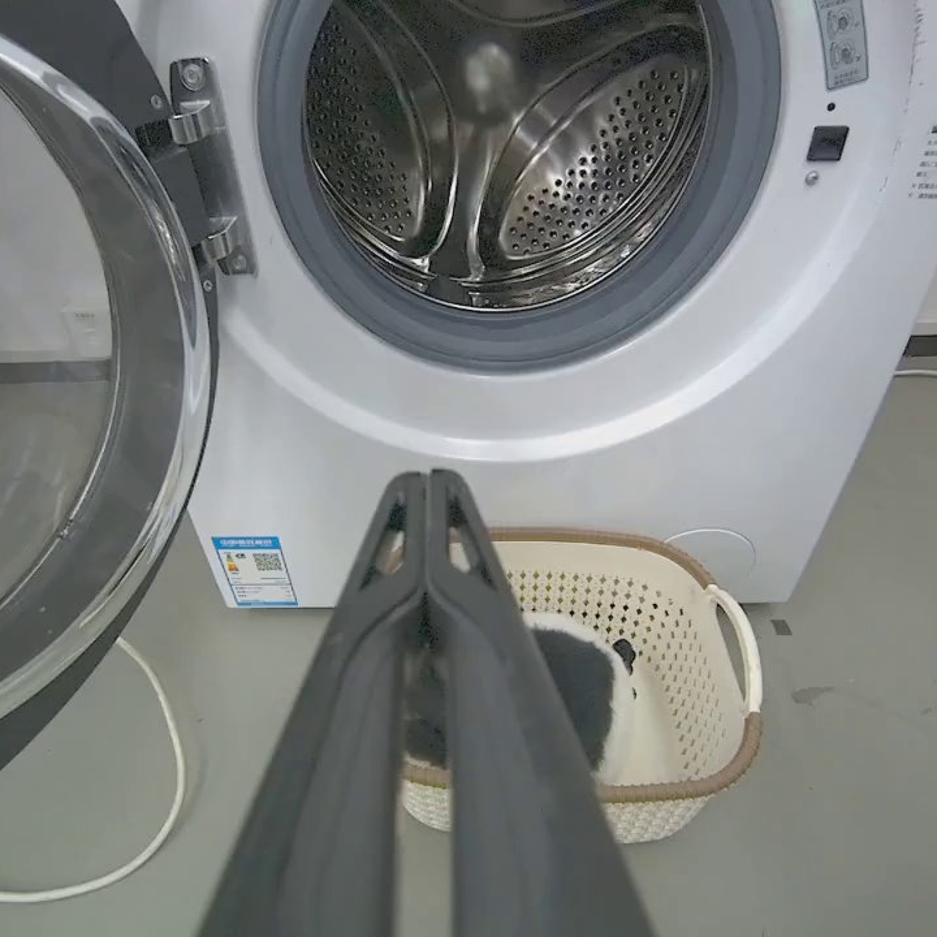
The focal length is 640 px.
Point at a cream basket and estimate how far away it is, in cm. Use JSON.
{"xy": [620, 581], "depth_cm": 59.8}
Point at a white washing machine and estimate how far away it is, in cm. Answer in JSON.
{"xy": [683, 323], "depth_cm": 48.3}
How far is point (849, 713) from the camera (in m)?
0.59
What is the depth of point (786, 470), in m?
0.54
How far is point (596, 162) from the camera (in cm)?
73.6
